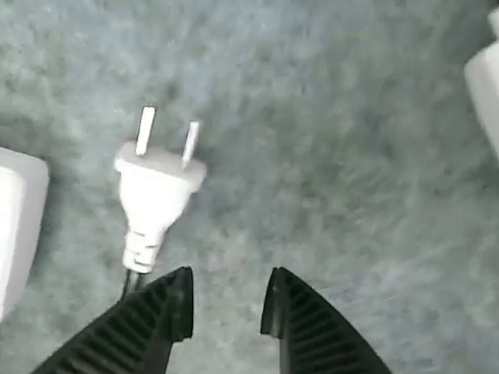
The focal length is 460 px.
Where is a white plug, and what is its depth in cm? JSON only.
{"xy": [159, 181], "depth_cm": 13.7}
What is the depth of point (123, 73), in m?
0.14
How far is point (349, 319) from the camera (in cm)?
16.0
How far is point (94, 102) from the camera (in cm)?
14.7
